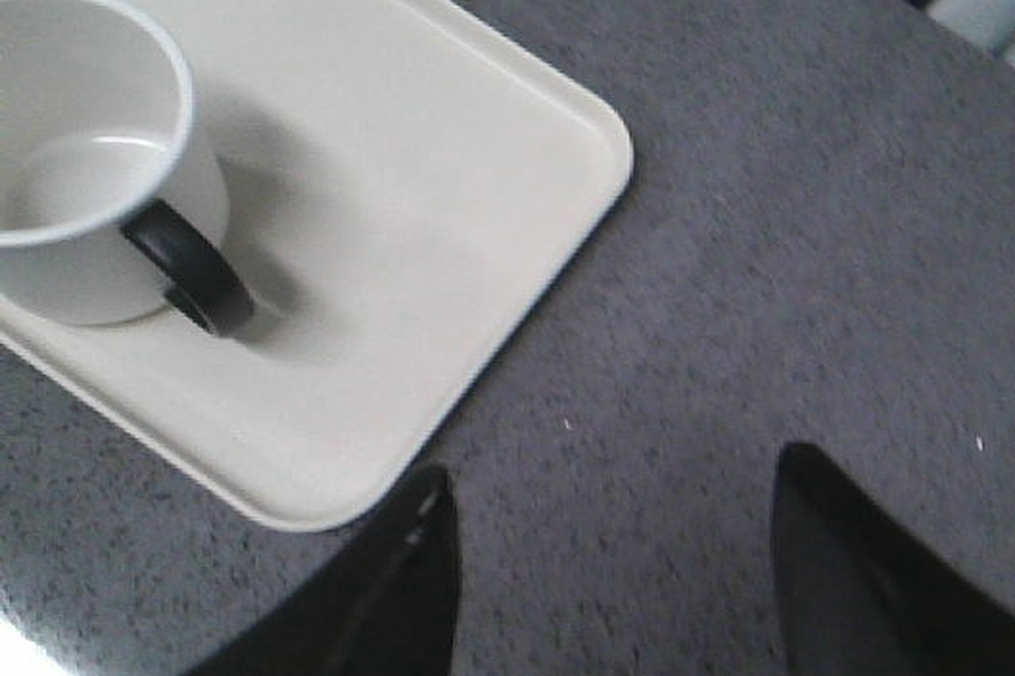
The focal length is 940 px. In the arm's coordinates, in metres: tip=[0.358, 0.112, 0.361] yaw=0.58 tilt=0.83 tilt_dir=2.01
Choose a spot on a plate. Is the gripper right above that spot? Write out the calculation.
Plate: at (442, 156)
Where the gripper would land: (525, 669)
Error right in the picture ~ -0.042 m
Error up in the picture ~ 0.200 m
Picture right, in the arm's axes = (cos(yaw), sin(yaw)) = (cos(0.58), sin(0.58)) = (0.836, 0.548)
Picture up, in the arm's axes = (-sin(yaw), cos(yaw)) = (-0.548, 0.836)
Move = error right * picture right + error up * picture up = -0.042 * (0.836, 0.548) + 0.200 * (-0.548, 0.836) = (-0.145, 0.144) m
New position = tip + move = (0.358, 0.112) + (-0.145, 0.144) = (0.213, 0.256) m
Length of the move = sqrt((-0.145)**2 + 0.144**2) = 0.204 m
Lined up (within 0.02 m)? 0.204 >= 0.02, so no
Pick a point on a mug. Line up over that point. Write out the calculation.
Mug: at (89, 156)
Where the gripper would land: (525, 669)
Error right in the picture ~ -0.179 m
Error up in the picture ~ 0.188 m
Picture right, in the arm's axes = (cos(yaw), sin(yaw)) = (cos(0.58), sin(0.58)) = (0.836, 0.548)
Picture up, in the arm's axes = (-sin(yaw), cos(yaw)) = (-0.548, 0.836)
Move = error right * picture right + error up * picture up = -0.179 * (0.836, 0.548) + 0.188 * (-0.548, 0.836) = (-0.253, 0.059) m
New position = tip + move = (0.358, 0.112) + (-0.253, 0.059) = (0.105, 0.171) m
Length of the move = sqrt((-0.253)**2 + 0.059**2) = 0.260 m
Lined up before the move (within 0.02 m)? 0.260 >= 0.02, so no
